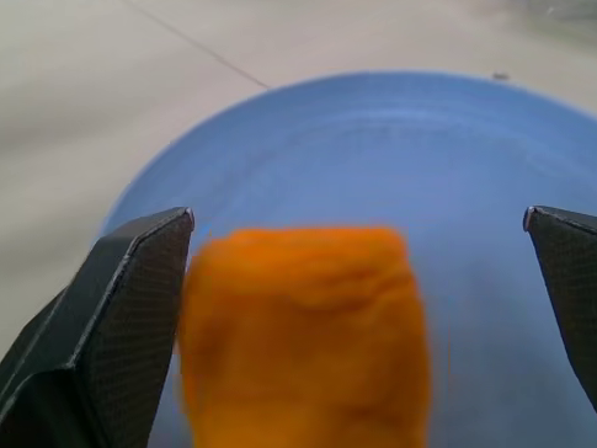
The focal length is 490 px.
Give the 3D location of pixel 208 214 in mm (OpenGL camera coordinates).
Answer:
(-36, 4, -196)

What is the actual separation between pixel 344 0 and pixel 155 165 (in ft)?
0.799

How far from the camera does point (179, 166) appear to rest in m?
0.203

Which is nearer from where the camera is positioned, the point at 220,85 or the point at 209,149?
the point at 209,149

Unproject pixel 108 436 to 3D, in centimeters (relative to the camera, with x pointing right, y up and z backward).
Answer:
(-2.5, -2.7, -6.3)

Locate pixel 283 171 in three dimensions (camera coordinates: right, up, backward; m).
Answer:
(-0.007, 0.023, -0.213)

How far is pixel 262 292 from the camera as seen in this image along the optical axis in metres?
0.100

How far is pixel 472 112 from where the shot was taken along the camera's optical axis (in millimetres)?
225

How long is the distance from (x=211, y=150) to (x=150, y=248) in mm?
141

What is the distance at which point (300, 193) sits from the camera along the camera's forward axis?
20.3 cm

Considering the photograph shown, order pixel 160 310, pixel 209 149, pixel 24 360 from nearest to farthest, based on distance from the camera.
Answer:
pixel 24 360 → pixel 160 310 → pixel 209 149

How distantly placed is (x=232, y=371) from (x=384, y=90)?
17.7cm

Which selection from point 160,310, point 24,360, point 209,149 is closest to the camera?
point 24,360

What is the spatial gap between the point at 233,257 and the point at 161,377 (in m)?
0.031

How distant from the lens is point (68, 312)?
62mm

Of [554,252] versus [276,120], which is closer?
[554,252]

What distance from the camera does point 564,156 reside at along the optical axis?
7.86 inches

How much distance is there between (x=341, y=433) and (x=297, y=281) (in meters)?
0.032

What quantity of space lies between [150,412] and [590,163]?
0.189 m

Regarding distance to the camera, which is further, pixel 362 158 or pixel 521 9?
pixel 521 9

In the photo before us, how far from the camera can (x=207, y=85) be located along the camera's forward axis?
29.6 cm

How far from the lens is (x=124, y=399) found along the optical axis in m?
0.067

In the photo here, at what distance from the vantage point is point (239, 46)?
33.5 cm
